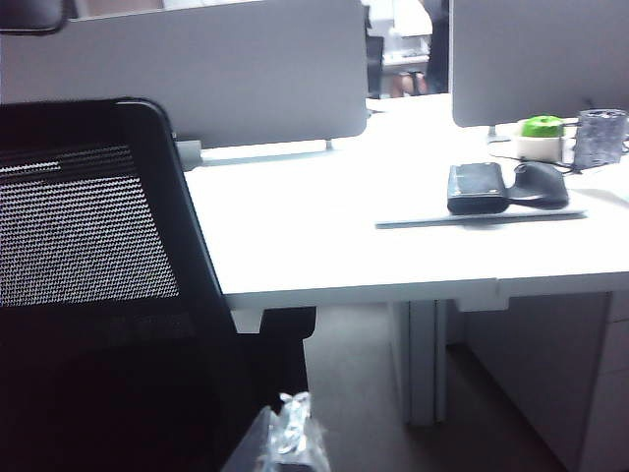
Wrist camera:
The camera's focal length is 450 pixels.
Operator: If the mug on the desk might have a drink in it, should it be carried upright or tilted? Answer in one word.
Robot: Upright
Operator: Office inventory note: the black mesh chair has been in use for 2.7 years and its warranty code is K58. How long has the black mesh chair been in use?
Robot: 2.7 years
Operator: Determine whether the white leg @ (422, 359) or the chair @ (88, 227) is closer to the camera.
Robot: Checking the white leg @ (422, 359) against the chair @ (88, 227), the one with less depth is the chair.
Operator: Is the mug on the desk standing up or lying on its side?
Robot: The mug is standing upright.
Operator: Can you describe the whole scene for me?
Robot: This is an office workspace with a brightly lit white desk and grey partition panels behind it. A black mesh-backed chair stands in the foreground on the left. A few small items sit toward the right side of the desk, and more of the office is visible through the gap between the panels.
Operator: Report the point-to-point distance between the white leg @ (422, 359) and the chair @ (88, 227).
Robot: The white leg @ (422, 359) and the chair @ (88, 227) sit about 98.5 centimetres from each other.
Operator: Tell me the distance from the camera to the point @ (477, 187).
Robot: Seen from the camera, the point @ (477, 187) lies at a depth of 65.2 centimetres.
